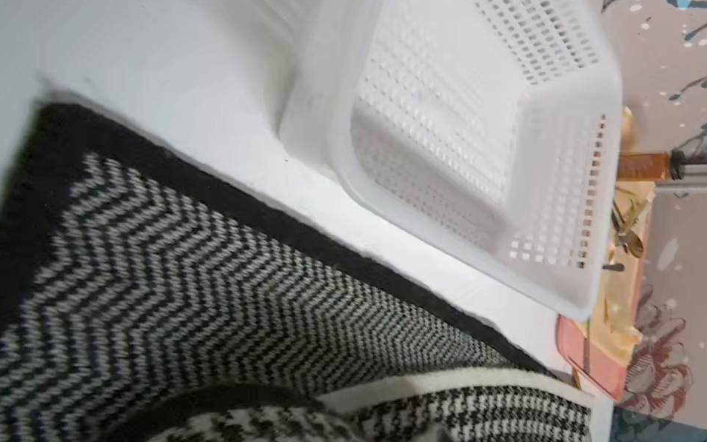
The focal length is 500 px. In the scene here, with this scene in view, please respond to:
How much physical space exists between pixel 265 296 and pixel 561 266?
28.8 cm

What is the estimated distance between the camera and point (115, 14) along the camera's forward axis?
277 mm

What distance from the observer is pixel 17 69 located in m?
0.255

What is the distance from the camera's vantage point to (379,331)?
39.8cm

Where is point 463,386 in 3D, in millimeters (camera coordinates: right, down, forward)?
(106, 146, 466)

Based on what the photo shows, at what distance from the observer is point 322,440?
0.273 metres

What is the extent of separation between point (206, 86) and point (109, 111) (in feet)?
0.167

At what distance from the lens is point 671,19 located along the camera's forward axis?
0.583 metres

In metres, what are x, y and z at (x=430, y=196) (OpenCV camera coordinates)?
(0.070, -0.020, 0.434)

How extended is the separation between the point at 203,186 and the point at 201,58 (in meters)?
0.067

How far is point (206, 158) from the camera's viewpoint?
309mm

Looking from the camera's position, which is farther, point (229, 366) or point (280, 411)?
point (229, 366)

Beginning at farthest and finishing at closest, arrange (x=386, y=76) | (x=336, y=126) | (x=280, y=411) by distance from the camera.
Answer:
(x=386, y=76), (x=280, y=411), (x=336, y=126)

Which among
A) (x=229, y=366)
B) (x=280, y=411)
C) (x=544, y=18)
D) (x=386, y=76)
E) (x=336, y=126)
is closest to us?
(x=336, y=126)

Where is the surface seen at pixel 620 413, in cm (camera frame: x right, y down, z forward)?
(48.1, 33.1, 83.1)

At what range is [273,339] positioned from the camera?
1.109 ft

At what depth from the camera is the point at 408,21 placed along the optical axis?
1.334ft

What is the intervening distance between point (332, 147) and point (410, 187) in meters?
0.190

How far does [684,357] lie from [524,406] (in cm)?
45.4

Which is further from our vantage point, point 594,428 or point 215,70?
point 594,428

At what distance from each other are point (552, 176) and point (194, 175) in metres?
0.351

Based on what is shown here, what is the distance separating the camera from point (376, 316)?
396mm

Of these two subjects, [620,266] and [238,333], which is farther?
[620,266]
